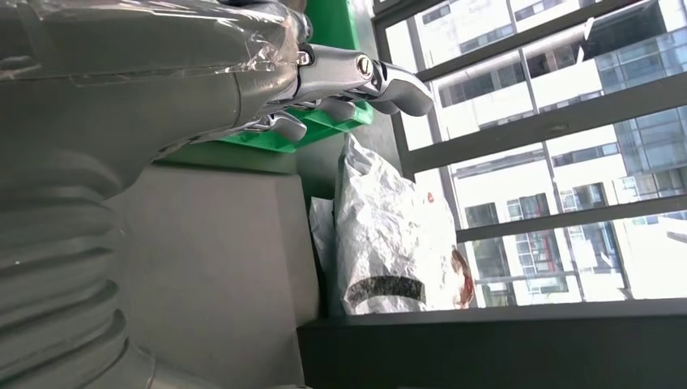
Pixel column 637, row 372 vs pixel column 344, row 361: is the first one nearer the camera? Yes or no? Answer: Yes.
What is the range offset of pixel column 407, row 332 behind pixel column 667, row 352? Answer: About 83 mm.
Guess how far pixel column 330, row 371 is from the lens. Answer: About 314 mm.
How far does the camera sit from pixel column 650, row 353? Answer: About 198 mm.
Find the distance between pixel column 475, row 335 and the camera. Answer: About 249 mm.
